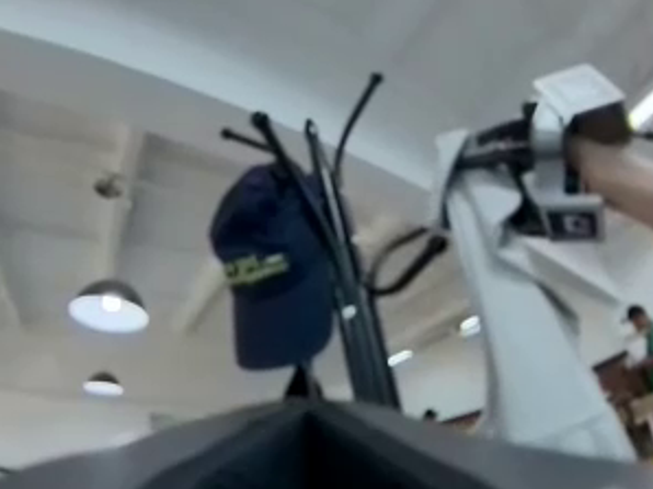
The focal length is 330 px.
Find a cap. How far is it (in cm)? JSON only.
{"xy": [268, 246], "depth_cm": 35.4}
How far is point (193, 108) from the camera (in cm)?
95.9
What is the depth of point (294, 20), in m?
2.011
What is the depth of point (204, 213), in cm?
341.1
